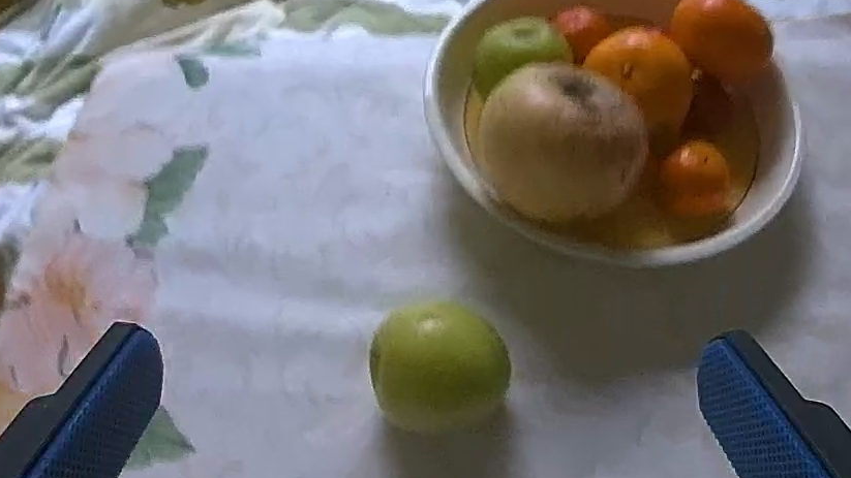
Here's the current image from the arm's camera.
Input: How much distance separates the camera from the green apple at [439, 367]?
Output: 21.6 cm.
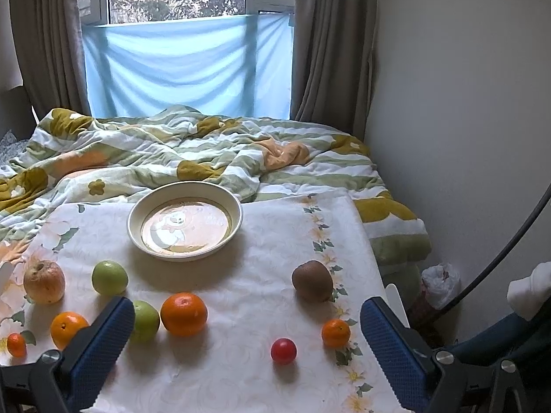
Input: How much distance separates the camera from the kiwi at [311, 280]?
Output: 35.0 cm.
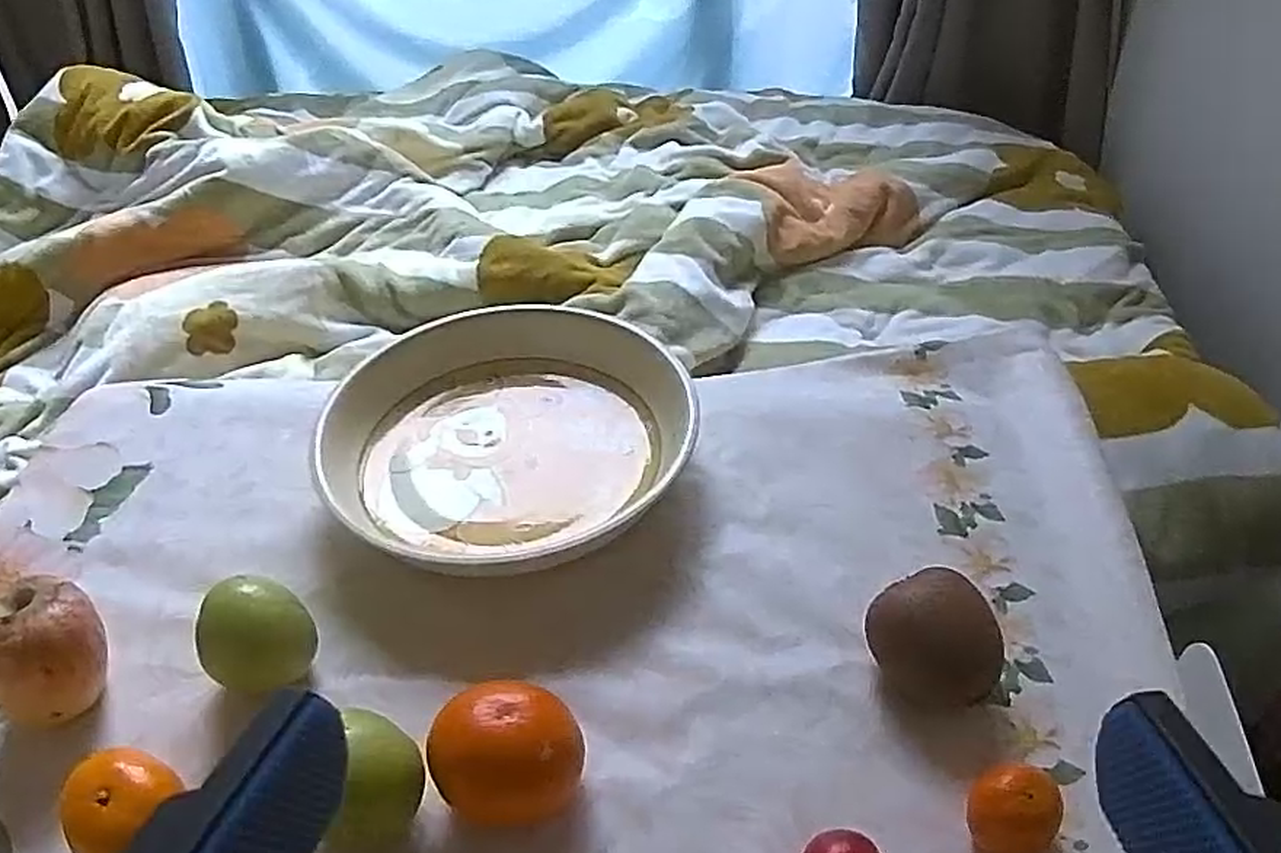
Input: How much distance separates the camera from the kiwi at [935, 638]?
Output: 34.7 cm.
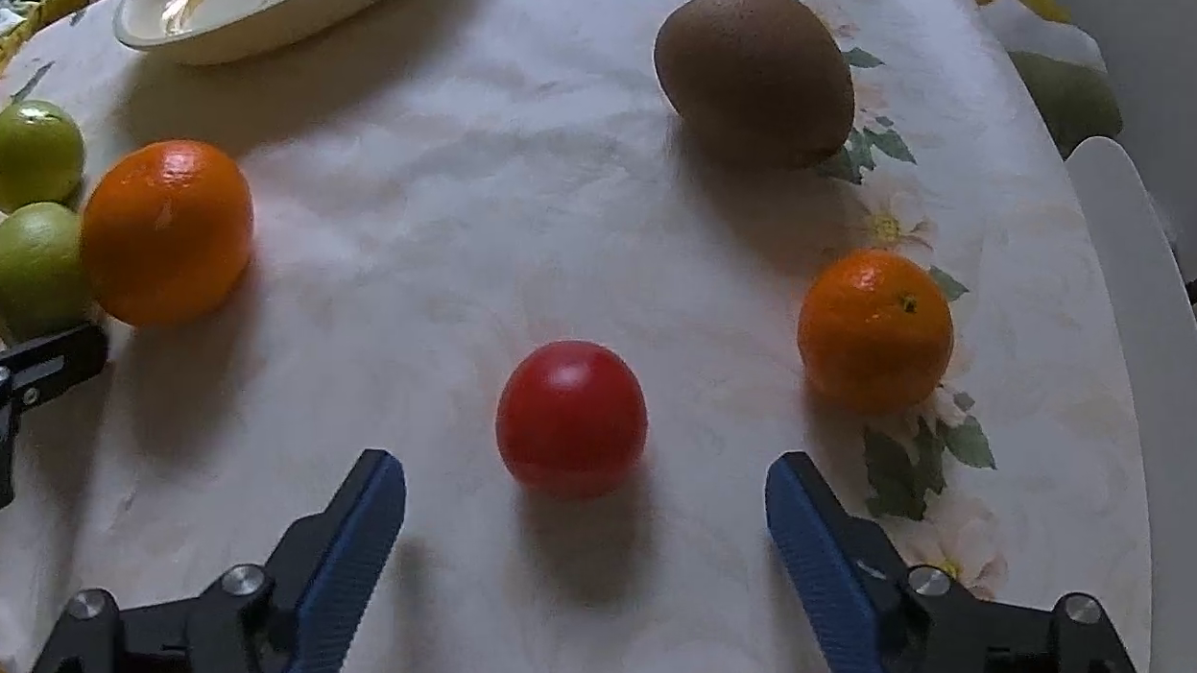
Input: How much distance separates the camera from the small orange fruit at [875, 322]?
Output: 11.1 cm.
